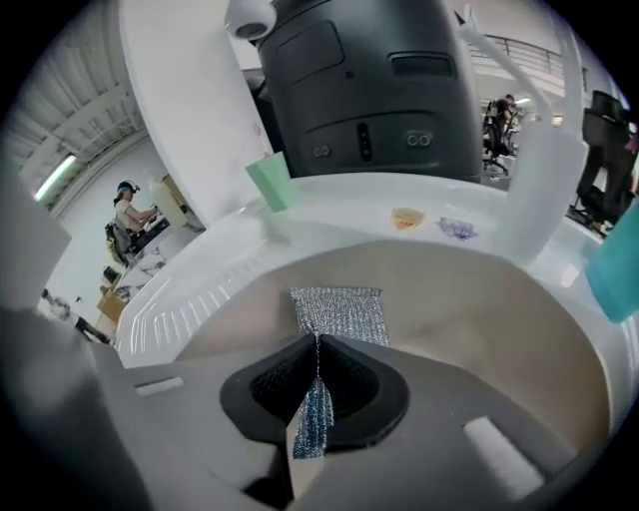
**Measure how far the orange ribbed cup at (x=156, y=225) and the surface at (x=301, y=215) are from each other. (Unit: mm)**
not in frame

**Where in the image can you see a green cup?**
(x=269, y=182)

